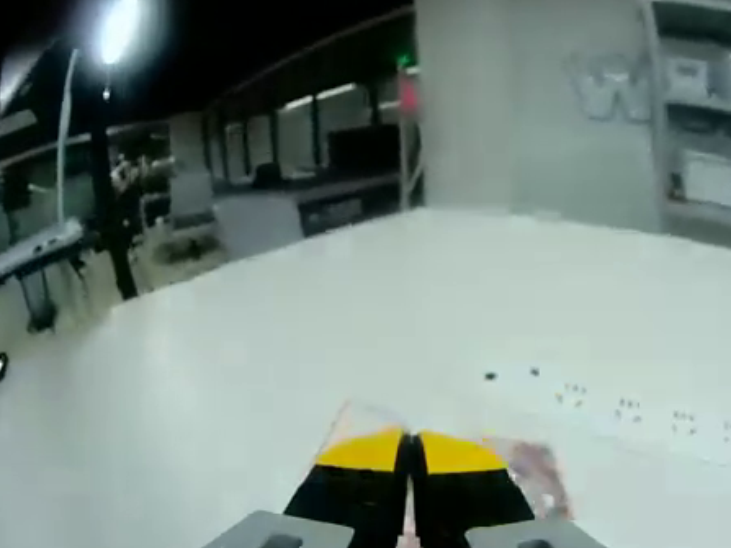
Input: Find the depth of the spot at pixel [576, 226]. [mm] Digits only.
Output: 656
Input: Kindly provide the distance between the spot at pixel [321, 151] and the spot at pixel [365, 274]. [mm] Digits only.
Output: 3800
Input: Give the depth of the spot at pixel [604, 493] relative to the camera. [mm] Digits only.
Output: 119
